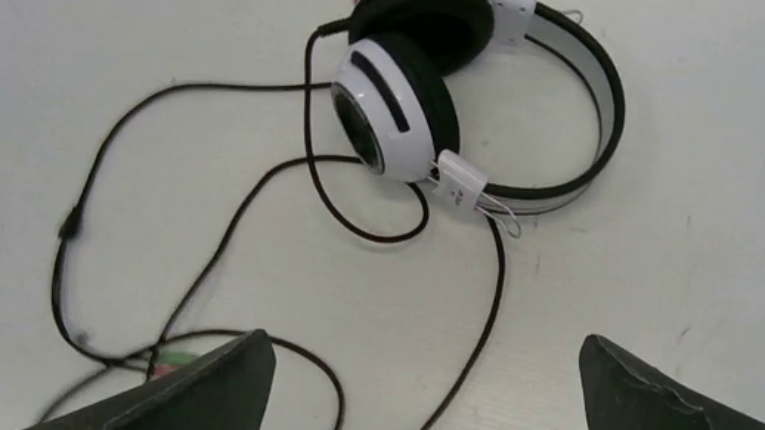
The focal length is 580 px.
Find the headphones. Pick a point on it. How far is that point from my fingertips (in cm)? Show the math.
Where the fingertips would meet: at (424, 348), depth ≈ 14.9 cm
Headphones: at (424, 16), depth ≈ 38.5 cm
Ahead = object depth − fingertip depth = 38.5 − 14.9 = 23.6 cm
Right of the fingertips ≈ -1.0 cm
Down from the fingertips ≈ -19.5 cm
Distance = √(ahead² + right² + down²) = √(23.6² + (-1.0)² + (-19.5)²) = 30.6 cm
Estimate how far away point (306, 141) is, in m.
0.45
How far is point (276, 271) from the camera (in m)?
0.42
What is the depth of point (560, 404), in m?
0.38
